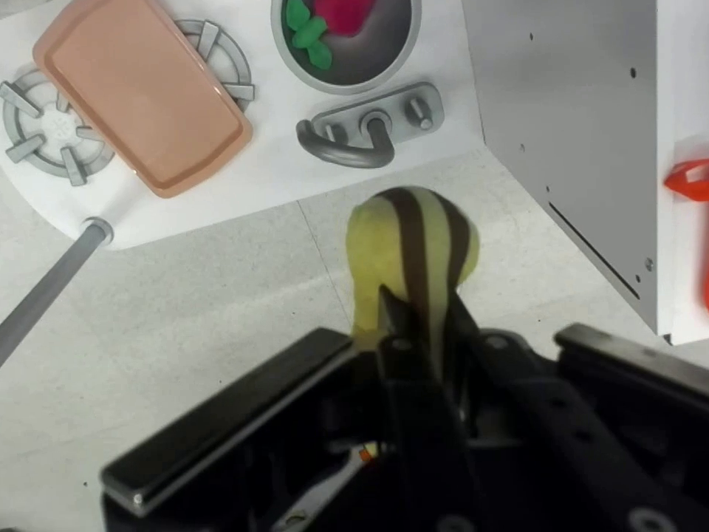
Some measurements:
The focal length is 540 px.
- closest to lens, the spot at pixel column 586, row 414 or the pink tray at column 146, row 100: The spot at pixel column 586, row 414.
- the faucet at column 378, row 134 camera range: 60 centimeters.
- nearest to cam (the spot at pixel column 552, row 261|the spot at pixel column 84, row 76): The spot at pixel column 84, row 76.
